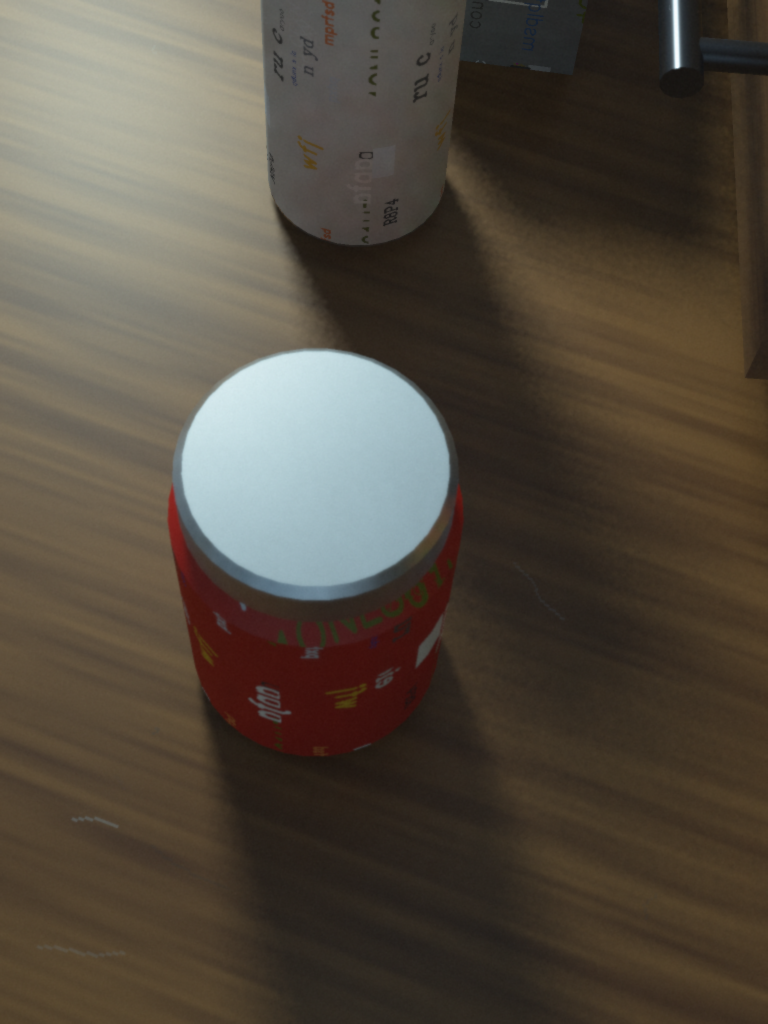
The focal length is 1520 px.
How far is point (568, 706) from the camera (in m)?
0.385
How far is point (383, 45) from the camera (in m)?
0.371
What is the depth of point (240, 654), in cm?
32.2
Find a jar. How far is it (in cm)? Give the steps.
Position in the image: (315, 547)
Edge pixels: (173, 552), (457, 552)
Span in pixels = 457 - 173 = 284 px
True span: about 5.9 cm
Distance = focal length * true span / span in pixels = 1520 * 5.9 / 284 = 31.6 cm
